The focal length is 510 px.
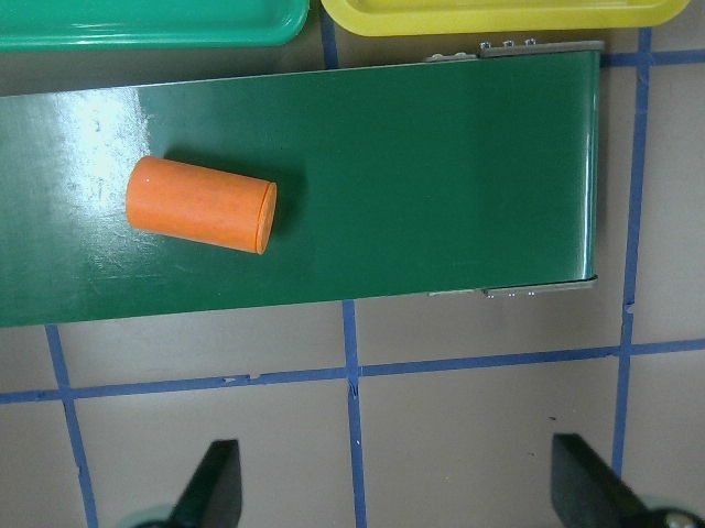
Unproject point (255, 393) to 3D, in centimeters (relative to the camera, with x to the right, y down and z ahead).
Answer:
(-8.6, 11.2, 44.3)

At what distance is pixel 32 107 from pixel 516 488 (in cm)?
49.3

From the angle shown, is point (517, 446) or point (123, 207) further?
point (517, 446)

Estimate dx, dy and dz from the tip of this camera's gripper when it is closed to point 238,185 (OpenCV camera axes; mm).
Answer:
(-82, -106, 152)

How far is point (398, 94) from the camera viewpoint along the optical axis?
324mm

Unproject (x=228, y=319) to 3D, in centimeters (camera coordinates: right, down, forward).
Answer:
(-10.5, 4.6, 42.6)

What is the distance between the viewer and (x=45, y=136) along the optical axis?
324mm

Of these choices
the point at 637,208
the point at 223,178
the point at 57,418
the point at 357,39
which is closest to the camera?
the point at 223,178

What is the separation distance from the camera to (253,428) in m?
0.451

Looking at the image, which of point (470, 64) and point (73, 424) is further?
point (73, 424)

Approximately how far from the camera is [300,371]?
439 millimetres

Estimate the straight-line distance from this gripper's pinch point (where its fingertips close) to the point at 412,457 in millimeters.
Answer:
328

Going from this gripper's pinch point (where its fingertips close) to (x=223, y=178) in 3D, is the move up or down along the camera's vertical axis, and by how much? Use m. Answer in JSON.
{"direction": "up", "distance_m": 0.110}

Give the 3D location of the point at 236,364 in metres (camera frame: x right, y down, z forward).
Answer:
(-0.101, 0.086, 0.436)

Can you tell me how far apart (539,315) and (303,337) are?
20.0cm

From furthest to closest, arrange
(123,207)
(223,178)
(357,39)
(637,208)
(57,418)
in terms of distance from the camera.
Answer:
(57,418)
(637,208)
(357,39)
(123,207)
(223,178)

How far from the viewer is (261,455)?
0.458 m

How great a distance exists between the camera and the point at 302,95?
32.3 cm

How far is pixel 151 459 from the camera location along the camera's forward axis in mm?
455

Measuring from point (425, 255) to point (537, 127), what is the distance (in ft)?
0.361

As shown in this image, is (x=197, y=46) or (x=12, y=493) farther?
(x=12, y=493)

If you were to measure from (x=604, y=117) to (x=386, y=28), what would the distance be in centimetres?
18.4

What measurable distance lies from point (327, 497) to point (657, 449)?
30.7 centimetres

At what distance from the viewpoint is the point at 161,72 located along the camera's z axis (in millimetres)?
378

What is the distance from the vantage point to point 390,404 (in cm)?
45.0

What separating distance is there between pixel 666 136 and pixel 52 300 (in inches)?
18.56

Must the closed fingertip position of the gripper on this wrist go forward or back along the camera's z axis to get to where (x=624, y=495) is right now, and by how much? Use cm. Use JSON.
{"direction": "back", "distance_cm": 4.9}
